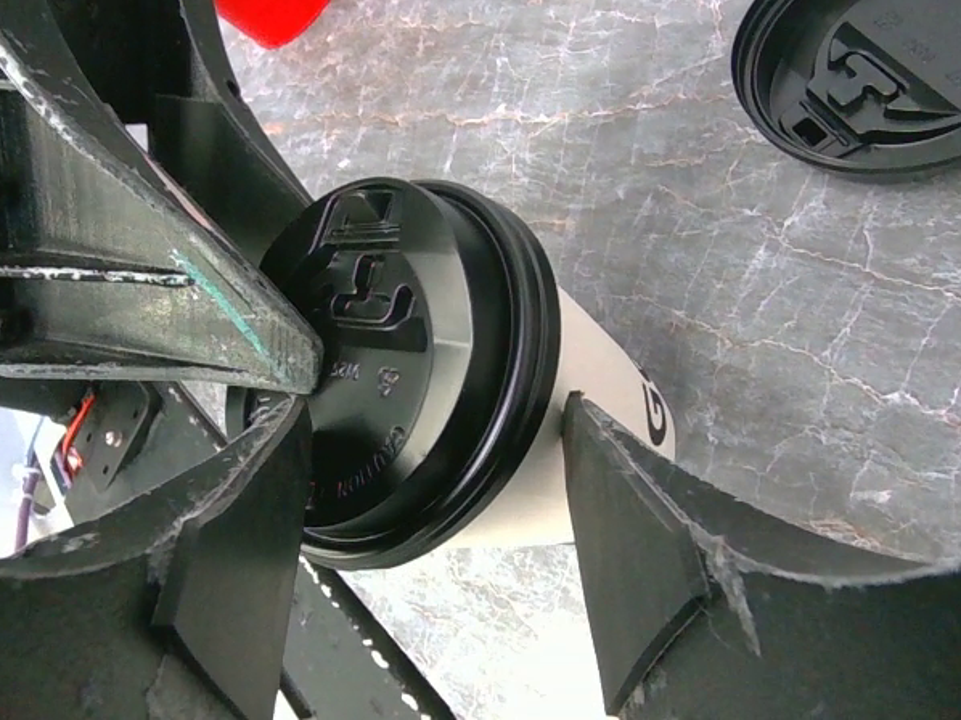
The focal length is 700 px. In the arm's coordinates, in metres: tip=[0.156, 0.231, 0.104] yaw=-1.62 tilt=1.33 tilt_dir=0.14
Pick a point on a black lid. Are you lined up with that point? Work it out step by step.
Black lid: at (911, 49)
Going straight down, the gripper lands at: (439, 414)
Gap right in the image ~ 0.101 m
Gap up in the image ~ 0.115 m
Image right, in the arm's axes = (cos(yaw), sin(yaw)) = (cos(-1.62), sin(-1.62)) = (-0.049, -0.999)
Image up, in the arm's axes = (-sin(yaw), cos(yaw)) = (0.999, -0.049)
Move = gap right * image right + gap up * image up = 0.101 * (-0.049, -0.999) + 0.115 * (0.999, -0.049) = (0.110, -0.107) m
Target = tip + move = (0.156, 0.231) + (0.110, -0.107) = (0.266, 0.124) m
Length of the move = sqrt(0.110**2 + (-0.107)**2) = 0.153 m
Lined up (within 0.02 m)? 0.153 >= 0.02, so no
